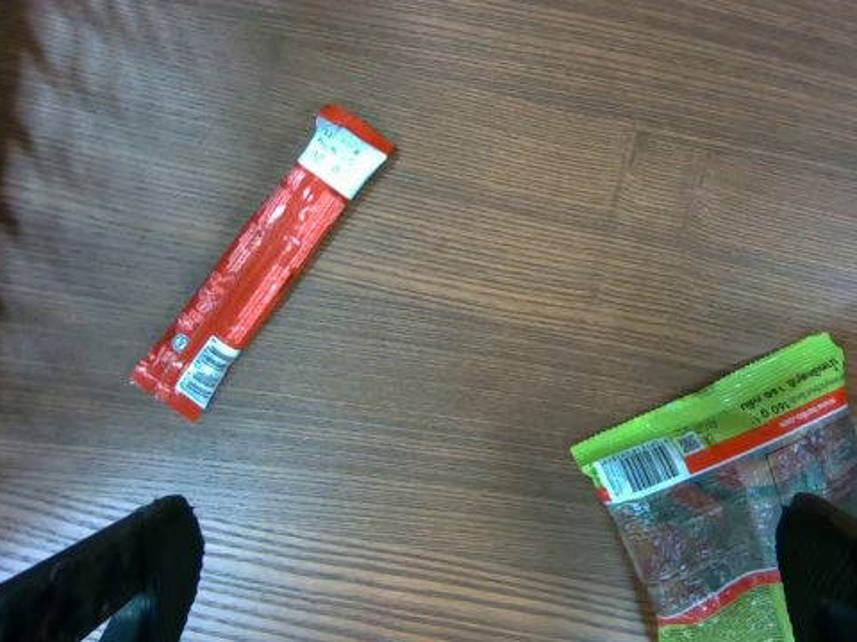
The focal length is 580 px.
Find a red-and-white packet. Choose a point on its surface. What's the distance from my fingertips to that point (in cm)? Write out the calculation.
Where the fingertips would meet: pixel (486, 526), depth ~ 9.5 cm
Red-and-white packet: pixel (179, 373), depth ~ 25.4 cm
Ahead = object depth - fingertip depth = 25.4 - 9.5 = 15.9 cm
Right of the fingertips ~ -13.7 cm
Down from the fingertips ~ -1.1 cm
Total distance = sqrt(ahead**2 + right**2 + down**2) = sqrt(15.9**2 + (-13.7)**2 + (-1.1)**2) = 21.0 cm
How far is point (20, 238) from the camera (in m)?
0.247
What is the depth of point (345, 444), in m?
0.272
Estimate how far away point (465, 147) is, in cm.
26.3
